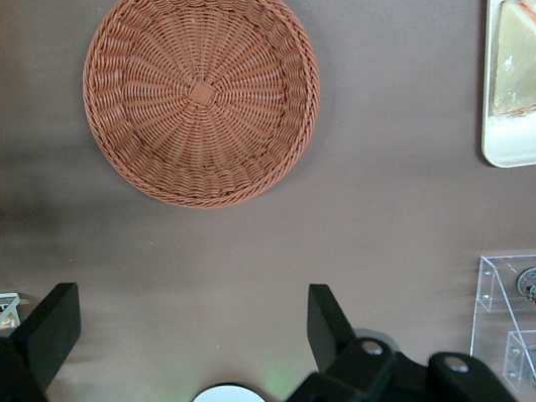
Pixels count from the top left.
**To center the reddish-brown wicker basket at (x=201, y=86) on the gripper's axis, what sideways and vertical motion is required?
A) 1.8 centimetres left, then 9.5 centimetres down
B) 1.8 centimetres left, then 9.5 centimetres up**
B)

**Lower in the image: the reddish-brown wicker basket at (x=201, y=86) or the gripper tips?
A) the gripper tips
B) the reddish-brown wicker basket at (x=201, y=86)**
A)

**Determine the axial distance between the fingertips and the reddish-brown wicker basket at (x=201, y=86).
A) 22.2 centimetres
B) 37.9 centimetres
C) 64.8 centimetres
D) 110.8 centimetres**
B)

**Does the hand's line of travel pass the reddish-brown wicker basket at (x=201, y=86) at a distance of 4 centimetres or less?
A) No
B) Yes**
A)

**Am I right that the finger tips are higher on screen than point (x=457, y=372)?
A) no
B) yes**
B)

